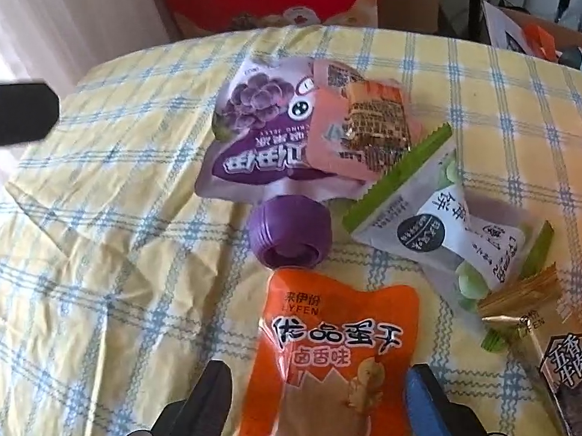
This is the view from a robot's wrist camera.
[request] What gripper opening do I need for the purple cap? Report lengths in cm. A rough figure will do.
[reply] 3 centimeters
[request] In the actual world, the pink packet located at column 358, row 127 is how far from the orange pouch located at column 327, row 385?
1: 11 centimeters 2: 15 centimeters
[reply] 1
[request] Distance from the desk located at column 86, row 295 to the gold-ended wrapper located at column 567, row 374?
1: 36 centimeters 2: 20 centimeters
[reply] 2
